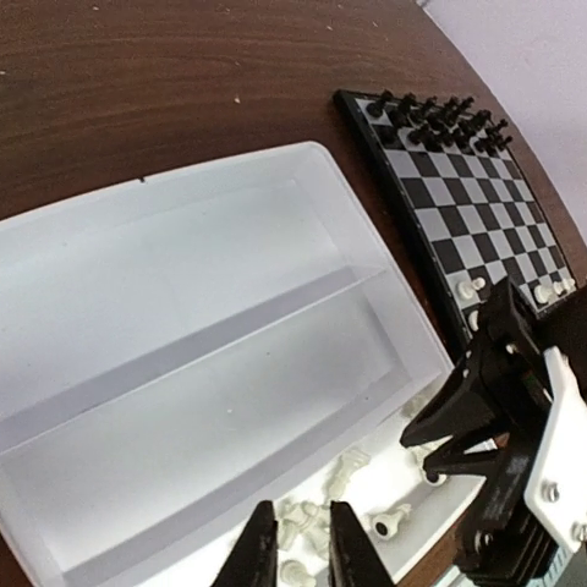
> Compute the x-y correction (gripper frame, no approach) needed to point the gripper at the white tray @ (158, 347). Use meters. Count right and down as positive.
[-0.082, +0.026]
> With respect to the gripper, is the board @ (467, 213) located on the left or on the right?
right
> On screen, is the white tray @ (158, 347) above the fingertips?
yes
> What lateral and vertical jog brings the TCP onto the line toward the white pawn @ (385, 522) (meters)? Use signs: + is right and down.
[+0.051, +0.131]
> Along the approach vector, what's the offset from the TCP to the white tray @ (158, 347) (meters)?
0.127
